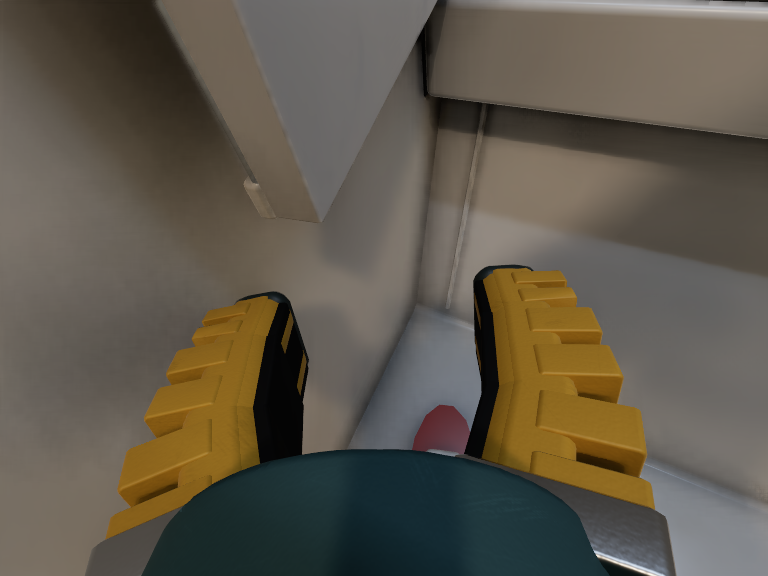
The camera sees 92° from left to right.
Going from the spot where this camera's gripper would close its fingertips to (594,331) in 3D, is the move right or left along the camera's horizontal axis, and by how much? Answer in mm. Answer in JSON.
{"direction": "right", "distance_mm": 46}

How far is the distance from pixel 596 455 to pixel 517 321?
3.4cm

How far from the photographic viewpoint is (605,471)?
55 mm

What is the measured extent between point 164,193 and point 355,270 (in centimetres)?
14.5

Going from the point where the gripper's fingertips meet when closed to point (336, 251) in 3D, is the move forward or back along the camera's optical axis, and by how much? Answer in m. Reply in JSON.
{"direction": "forward", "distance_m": 0.100}

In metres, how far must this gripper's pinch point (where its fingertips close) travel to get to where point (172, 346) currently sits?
0.08

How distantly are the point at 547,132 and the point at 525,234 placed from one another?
8.2cm

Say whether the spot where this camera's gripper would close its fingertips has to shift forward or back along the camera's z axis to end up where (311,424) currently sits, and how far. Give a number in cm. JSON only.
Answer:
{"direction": "forward", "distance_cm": 14.1}

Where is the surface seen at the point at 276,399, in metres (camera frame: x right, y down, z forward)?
(-0.025, 0.026, 0.088)

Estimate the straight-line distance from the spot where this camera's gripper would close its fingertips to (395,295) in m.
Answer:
0.23

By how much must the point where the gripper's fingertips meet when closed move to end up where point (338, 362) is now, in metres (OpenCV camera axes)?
(-0.033, 0.038, 0.151)

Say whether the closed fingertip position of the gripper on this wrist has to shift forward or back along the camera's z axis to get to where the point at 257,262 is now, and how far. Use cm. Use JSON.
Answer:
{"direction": "forward", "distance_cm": 4.0}

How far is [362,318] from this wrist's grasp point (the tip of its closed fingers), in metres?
0.17

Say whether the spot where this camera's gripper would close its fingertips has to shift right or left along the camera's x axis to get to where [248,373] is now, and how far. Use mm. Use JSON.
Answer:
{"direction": "left", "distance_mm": 32}

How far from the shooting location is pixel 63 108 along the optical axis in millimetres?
84

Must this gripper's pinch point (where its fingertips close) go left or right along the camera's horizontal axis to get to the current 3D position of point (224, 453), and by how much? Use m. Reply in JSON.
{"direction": "left", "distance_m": 0.029}

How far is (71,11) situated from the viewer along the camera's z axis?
0.262 ft

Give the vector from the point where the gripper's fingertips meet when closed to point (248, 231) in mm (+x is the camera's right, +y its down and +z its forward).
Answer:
(-54, -38, 30)

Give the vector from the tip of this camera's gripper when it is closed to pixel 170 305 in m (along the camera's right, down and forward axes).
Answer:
(-0.072, -0.010, 0.008)

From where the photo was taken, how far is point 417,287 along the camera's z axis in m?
0.40
